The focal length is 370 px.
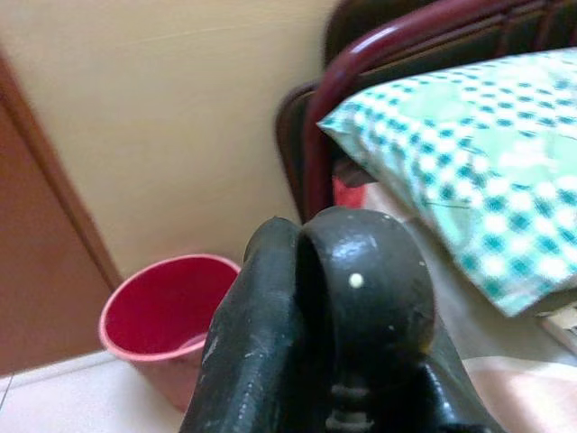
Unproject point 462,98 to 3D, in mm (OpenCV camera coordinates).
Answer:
(205, -132, 431)

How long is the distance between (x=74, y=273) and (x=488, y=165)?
844 millimetres

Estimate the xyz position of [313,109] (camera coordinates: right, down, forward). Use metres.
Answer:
(0.038, -0.163, 0.593)

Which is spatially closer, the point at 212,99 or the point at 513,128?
the point at 513,128

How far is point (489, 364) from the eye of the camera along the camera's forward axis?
326 millimetres

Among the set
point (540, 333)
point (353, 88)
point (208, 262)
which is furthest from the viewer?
point (208, 262)

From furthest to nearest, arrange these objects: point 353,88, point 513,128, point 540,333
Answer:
point 353,88 → point 513,128 → point 540,333

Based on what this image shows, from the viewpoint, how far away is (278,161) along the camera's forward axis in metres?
0.756

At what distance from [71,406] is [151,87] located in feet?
2.555

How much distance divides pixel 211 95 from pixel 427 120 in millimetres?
392

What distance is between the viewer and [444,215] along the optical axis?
0.353 meters

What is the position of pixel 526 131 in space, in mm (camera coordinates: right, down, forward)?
(237, -79, 365)

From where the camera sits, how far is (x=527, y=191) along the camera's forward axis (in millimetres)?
312

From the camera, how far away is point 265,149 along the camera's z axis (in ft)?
2.406

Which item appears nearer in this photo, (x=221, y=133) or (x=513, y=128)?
(x=513, y=128)

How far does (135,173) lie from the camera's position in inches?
28.12

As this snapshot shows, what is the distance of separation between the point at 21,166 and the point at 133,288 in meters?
0.320

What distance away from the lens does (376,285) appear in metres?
0.065

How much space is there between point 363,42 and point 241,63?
8.32 inches

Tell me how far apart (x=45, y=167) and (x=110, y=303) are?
0.956ft

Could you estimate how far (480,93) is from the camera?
17.05 inches

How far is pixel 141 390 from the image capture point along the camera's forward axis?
886 millimetres

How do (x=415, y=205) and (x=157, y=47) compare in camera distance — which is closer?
(x=415, y=205)
